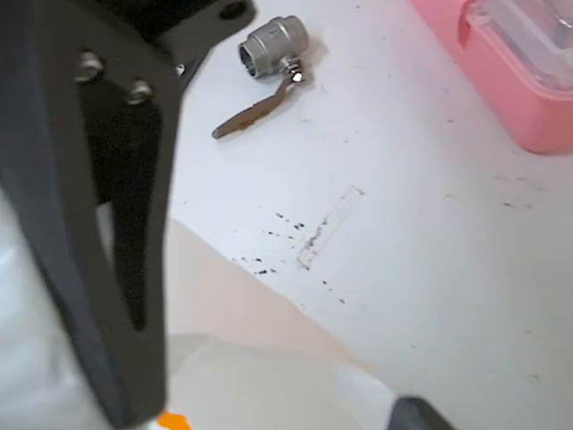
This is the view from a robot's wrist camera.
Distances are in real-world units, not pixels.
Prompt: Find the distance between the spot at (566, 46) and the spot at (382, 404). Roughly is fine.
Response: 33 cm.

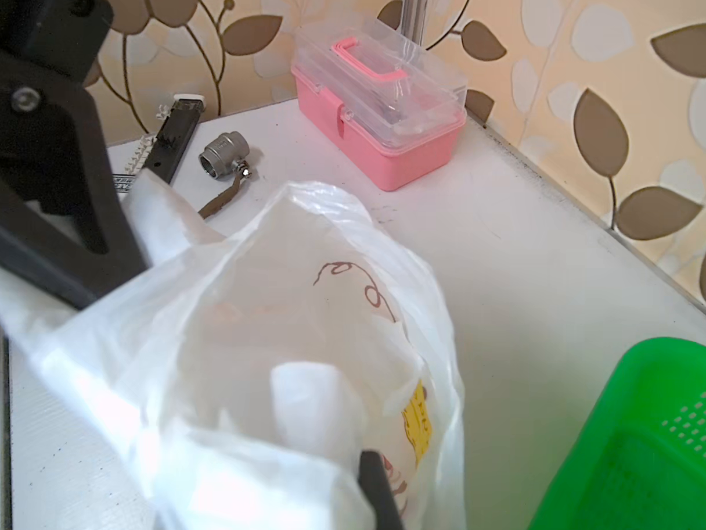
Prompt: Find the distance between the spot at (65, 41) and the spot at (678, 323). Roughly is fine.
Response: 60 cm.

